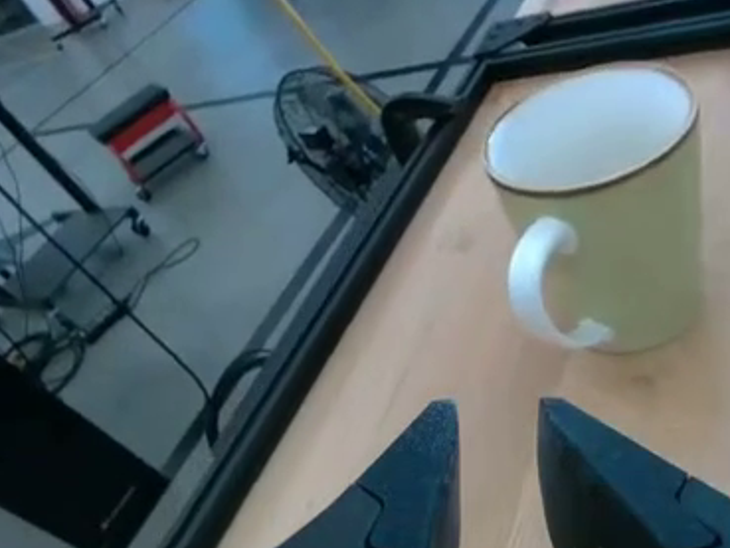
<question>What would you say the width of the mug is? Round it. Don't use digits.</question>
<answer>Eight centimetres.</answer>
